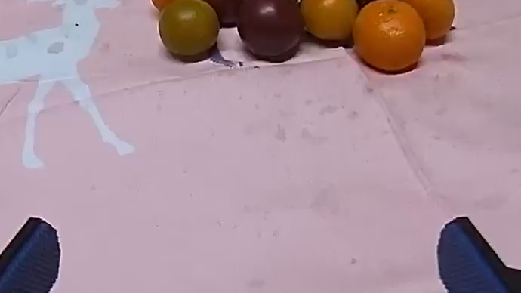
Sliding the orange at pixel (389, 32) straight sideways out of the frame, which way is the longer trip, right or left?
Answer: left
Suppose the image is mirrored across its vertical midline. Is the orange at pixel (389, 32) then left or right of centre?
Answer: left
